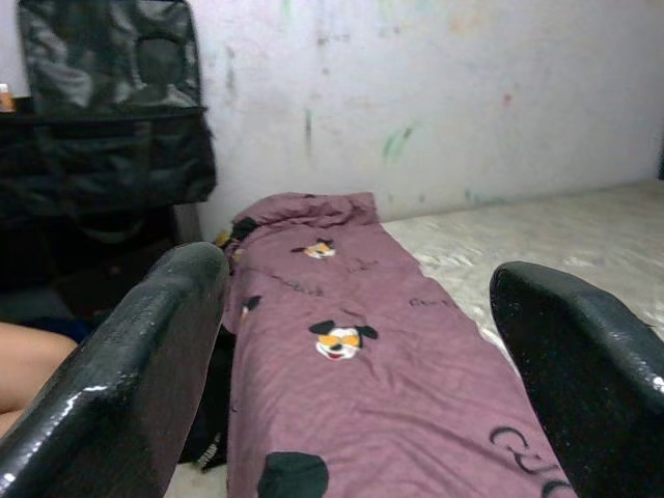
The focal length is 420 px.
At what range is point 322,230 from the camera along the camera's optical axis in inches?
53.16

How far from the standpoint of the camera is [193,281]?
79mm

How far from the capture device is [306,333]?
841mm

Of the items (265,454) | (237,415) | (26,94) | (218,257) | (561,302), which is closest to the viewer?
(561,302)

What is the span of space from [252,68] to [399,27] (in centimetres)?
49.1

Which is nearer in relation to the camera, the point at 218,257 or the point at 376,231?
the point at 218,257

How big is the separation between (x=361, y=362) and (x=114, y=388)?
0.72 meters

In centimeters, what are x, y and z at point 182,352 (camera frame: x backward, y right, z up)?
(-7.3, -2.6, -1.8)

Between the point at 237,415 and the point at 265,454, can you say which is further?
the point at 237,415

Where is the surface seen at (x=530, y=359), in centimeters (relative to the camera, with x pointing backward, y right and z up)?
(-8.6, 4.0, -2.3)

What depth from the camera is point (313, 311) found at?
2.989 feet

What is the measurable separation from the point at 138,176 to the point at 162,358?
38.02 inches

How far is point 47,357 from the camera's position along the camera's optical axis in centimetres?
71.6

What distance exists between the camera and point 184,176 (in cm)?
97.4

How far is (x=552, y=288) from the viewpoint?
80mm

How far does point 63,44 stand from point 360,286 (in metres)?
1.03

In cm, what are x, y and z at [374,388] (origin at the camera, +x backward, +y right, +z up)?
(-67.5, 6.3, -22.4)

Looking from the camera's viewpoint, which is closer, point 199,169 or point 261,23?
point 199,169

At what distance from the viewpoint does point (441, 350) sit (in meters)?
0.74

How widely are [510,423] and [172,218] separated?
825 mm

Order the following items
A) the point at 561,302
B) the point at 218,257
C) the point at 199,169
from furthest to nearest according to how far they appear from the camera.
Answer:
the point at 199,169
the point at 218,257
the point at 561,302

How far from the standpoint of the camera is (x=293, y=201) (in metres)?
1.38

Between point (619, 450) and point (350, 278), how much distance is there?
0.98m
